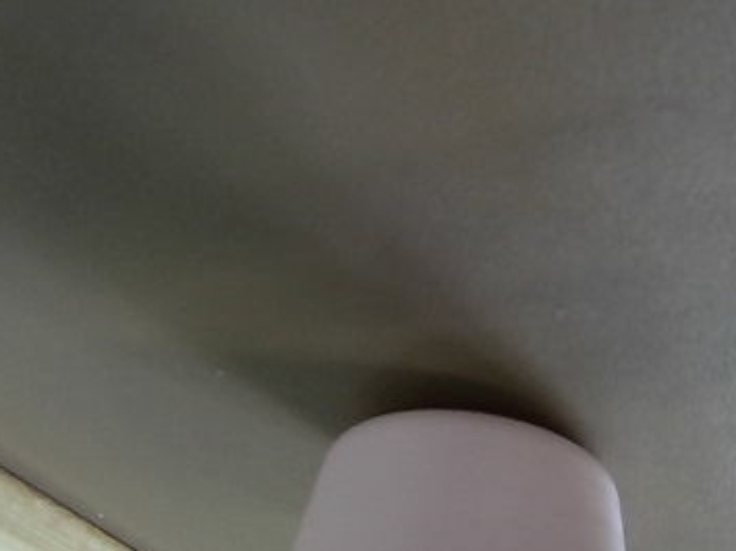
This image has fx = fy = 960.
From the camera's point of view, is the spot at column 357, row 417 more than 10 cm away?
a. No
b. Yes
b.
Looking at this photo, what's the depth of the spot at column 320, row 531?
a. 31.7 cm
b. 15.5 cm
b.
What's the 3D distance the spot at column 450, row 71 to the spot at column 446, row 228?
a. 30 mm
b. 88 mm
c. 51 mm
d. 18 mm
a.
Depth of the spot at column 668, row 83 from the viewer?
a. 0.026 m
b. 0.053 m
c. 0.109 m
c.
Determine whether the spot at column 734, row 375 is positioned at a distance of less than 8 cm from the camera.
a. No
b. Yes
a.
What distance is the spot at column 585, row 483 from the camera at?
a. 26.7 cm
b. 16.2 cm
b.
